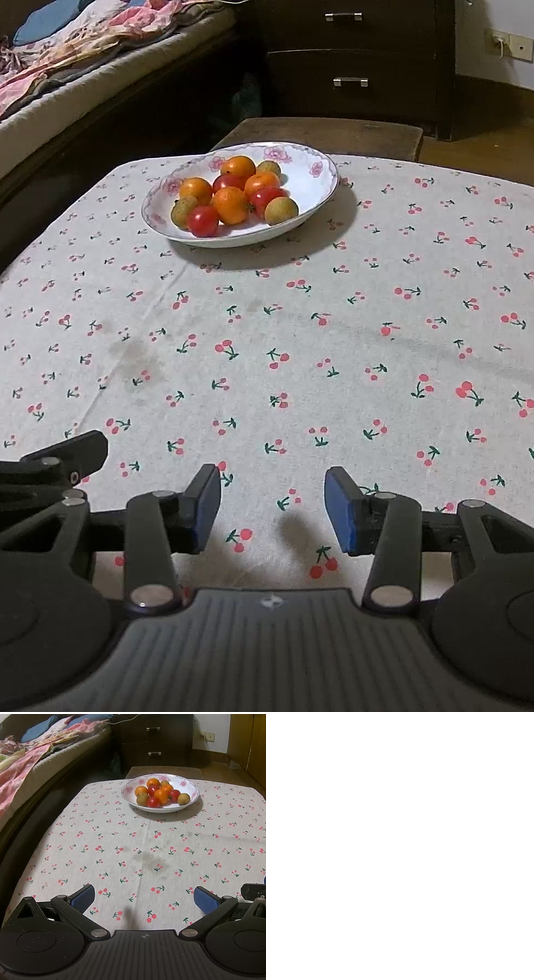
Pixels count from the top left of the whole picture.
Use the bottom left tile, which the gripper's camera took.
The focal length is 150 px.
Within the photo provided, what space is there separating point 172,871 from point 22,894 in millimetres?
278

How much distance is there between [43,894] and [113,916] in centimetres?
13.4

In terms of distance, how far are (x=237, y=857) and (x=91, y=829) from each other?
0.293 metres

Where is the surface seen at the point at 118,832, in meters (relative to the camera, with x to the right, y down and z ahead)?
(-0.029, -0.029, 0.304)

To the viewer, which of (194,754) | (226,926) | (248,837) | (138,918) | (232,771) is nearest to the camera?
(226,926)

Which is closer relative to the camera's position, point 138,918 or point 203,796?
point 138,918

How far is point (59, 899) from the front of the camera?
0.301ft

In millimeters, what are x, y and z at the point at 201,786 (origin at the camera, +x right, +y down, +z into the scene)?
(192, -173, 383)

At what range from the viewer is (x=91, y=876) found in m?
0.245

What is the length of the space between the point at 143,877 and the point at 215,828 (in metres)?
0.180

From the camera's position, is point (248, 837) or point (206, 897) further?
point (248, 837)

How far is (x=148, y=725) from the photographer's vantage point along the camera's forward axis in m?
0.806

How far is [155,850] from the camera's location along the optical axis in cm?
26.5

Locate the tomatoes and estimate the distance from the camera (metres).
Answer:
(153, 802), 0.314 metres

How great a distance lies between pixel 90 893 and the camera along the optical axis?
0.133 metres

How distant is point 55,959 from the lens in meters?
0.041

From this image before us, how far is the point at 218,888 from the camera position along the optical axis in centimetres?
20.1

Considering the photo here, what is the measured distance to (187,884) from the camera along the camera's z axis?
21.5 cm
